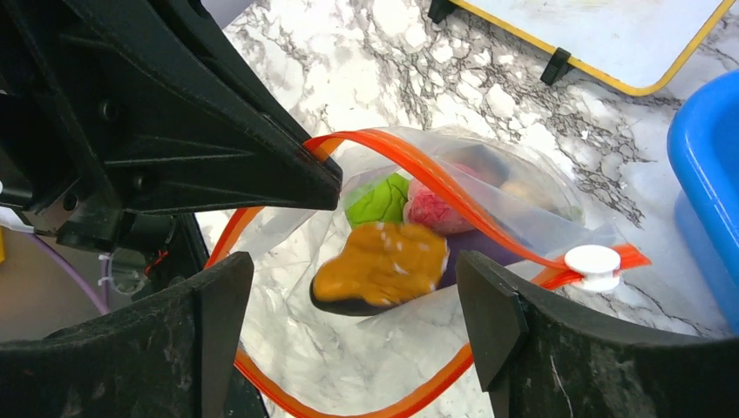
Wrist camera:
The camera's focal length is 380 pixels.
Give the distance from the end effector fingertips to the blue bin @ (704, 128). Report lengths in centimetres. 19.3
